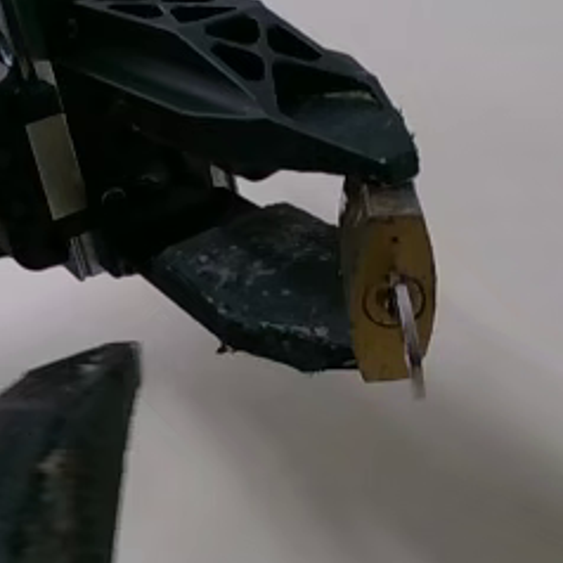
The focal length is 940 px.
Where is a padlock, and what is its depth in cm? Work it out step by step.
Location: (382, 280)
Endpoints: (382, 188), (395, 379)
Size in the image = sqrt((395 - 382)^2 + (379 - 188)^2) = 191 px
True size: about 2.6 cm
Depth = focal length * true size / size in the image = 940 * 2.6 / 191 = 12.8 cm
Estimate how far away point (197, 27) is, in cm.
14.0
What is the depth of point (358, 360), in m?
0.125
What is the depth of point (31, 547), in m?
0.066
